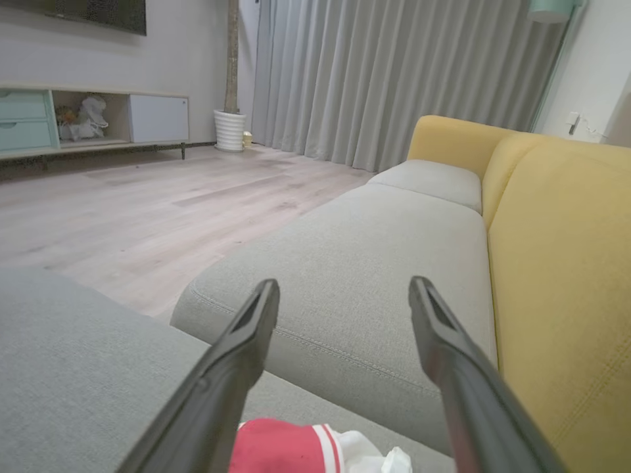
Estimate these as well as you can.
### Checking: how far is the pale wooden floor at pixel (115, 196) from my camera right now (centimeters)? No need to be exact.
The pale wooden floor at pixel (115, 196) appears at a camera distance of 186 cm.

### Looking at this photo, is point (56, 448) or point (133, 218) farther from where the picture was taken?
From the camera's viewpoint, the farther of point (56, 448) and point (133, 218) is point (133, 218).

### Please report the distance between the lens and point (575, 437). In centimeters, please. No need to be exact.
The range from the camera to point (575, 437) is 31 cm.

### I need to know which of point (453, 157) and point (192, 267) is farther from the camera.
From the camera's viewpoint, the farther of point (453, 157) and point (192, 267) is point (453, 157).

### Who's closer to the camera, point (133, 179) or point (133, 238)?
Of point (133, 238) and point (133, 179), the one nearer the lens is point (133, 238).

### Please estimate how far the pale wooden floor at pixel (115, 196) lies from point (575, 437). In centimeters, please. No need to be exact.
The segment joining the pale wooden floor at pixel (115, 196) and point (575, 437) has a length of 212 cm.

